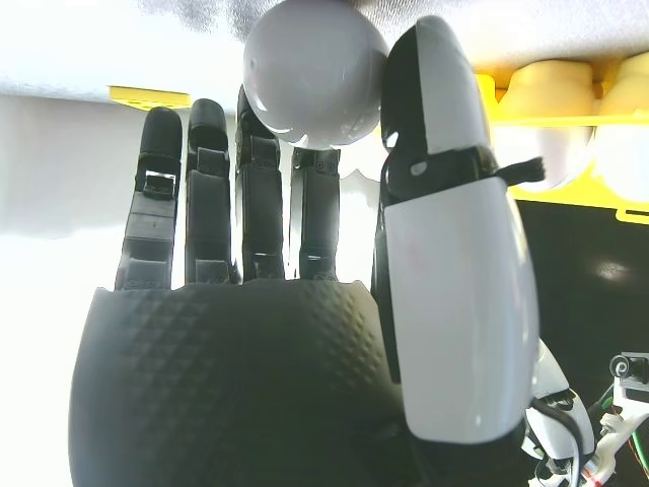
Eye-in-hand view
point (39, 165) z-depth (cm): 27.6
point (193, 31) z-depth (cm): 13.9
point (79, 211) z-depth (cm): 30.1
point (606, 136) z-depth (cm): 13.8
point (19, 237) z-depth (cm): 27.9
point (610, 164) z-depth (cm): 14.0
